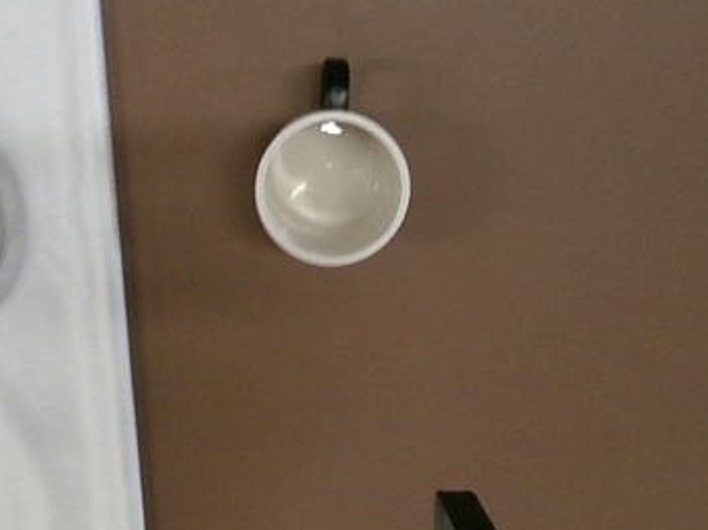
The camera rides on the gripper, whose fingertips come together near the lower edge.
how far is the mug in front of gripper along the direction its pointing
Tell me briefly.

41 cm forward.

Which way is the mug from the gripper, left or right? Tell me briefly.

Right, judging by the image.

